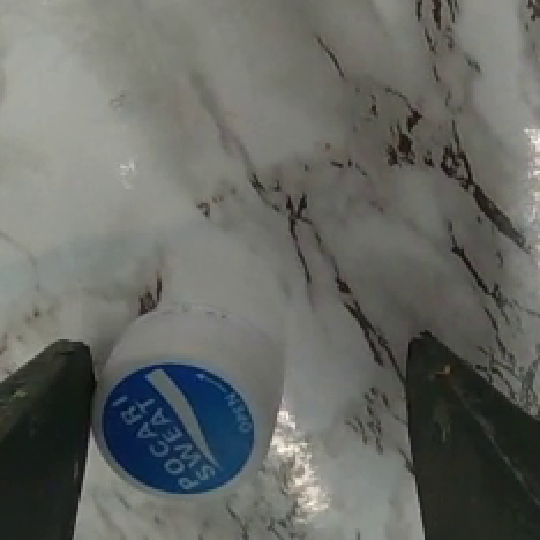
> Any idea how wide the blue cap at <176, 430> is?
0.023 meters wide.
> What's the depth of the blue cap at <176, 430> in this frame?
The depth is 0.132 meters.
